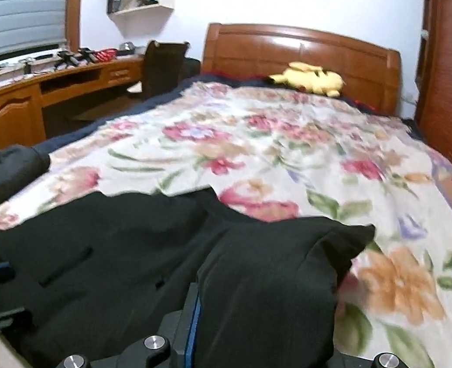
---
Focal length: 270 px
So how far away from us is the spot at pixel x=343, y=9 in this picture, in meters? around 1.46 metres
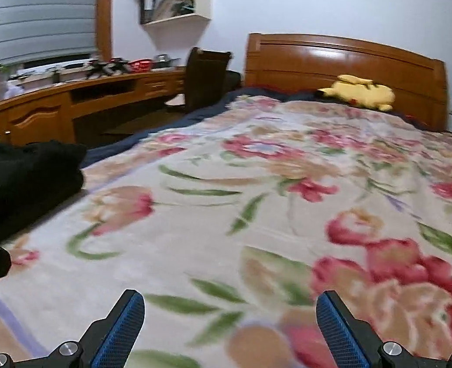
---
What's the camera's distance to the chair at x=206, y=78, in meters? around 1.21 metres
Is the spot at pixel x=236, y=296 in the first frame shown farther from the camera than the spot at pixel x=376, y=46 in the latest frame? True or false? false
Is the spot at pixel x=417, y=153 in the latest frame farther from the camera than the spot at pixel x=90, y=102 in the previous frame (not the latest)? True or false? false
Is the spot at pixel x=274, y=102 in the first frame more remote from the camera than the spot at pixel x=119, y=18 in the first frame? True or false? false
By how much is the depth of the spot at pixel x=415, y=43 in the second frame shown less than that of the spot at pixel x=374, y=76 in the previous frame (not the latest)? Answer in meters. 0.29 metres
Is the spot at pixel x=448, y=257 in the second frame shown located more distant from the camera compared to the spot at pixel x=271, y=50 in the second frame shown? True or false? false
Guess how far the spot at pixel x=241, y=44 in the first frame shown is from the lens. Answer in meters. around 1.80 metres
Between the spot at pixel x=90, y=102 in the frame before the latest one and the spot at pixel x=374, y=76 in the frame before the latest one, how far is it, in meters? around 1.76 metres
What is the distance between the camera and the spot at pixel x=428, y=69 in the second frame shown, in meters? around 1.19 metres
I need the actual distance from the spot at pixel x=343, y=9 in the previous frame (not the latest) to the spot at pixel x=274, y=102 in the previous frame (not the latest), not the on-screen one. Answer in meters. around 0.99 metres
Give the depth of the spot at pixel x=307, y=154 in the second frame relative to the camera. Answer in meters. around 0.47 metres
